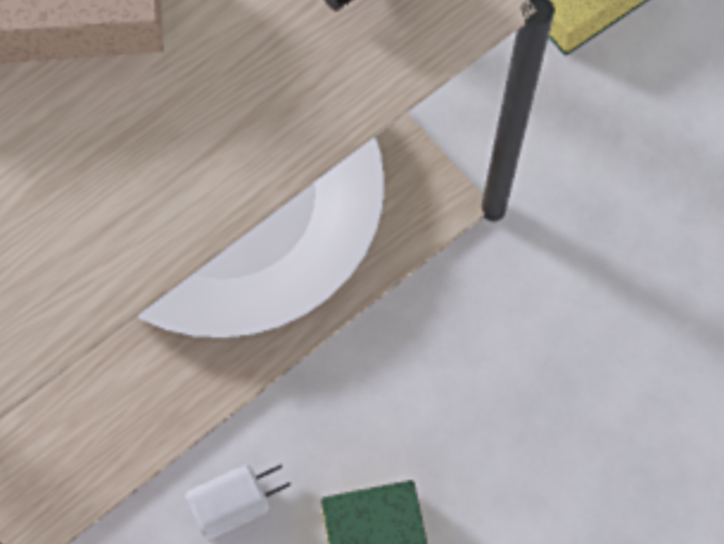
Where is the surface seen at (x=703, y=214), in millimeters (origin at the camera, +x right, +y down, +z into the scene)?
(238, -40, 1101)

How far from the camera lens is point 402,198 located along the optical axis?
3.600 ft

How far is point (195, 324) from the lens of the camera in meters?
1.045

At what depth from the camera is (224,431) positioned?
1047 mm

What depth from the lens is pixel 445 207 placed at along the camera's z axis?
3.592 ft

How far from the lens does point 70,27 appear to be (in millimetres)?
793

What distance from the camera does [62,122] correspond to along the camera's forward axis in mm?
811

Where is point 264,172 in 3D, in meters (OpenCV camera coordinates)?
(-0.049, -0.050, 0.803)

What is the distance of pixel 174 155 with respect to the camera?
80.6 centimetres

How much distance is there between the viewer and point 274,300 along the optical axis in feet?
3.465

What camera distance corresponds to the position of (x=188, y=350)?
105.9 cm
